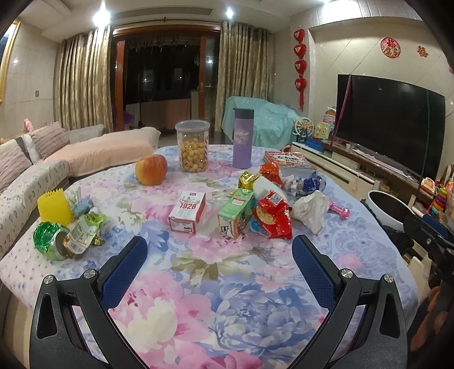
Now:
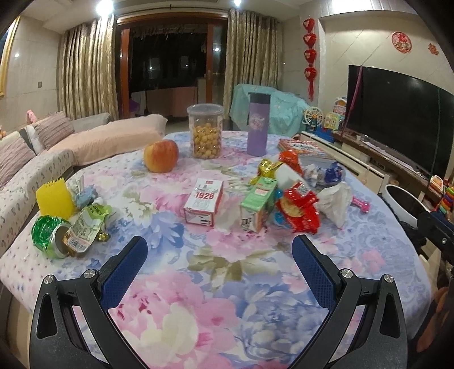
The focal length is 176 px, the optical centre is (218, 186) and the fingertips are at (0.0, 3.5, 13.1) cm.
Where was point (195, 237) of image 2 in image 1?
[179, 242]
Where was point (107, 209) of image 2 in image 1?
[102, 217]
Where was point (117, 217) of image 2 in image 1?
[110, 225]
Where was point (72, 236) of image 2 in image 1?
[71, 240]
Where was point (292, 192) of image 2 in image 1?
[265, 201]
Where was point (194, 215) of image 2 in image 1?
[178, 224]
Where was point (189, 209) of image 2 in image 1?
[173, 217]
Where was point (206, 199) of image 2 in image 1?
[189, 209]
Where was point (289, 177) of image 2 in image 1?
[264, 188]
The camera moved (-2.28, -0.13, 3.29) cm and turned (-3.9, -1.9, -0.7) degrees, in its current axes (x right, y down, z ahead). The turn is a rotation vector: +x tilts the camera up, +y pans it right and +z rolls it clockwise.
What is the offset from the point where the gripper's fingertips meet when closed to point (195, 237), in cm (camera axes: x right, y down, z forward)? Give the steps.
Same point in image 1: (179, 242)
Lens distortion: too large to triangulate
Depth ≈ 24.3 cm
Right of the camera ≈ -3.3 cm
Down from the camera ≈ 7.2 cm
Offset = (right, down, depth) - fingertips = (-3.3, 7.2, 24.3) - (0.0, 3.5, 13.1) = (-3.3, 3.7, 11.2) cm
Between the fingers? no
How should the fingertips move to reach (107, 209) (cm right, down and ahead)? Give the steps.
Same point in image 1: (102, 217)
Lens distortion: too large to triangulate
Depth ≈ 26.1 cm
Right of the camera ≈ -19.2 cm
Down from the camera ≈ 3.9 cm
Offset = (right, down, depth) - fingertips = (-19.2, 3.9, 26.1) - (0.0, 3.5, 13.1) = (-19.2, 0.4, 13.0) cm
Between the fingers? no
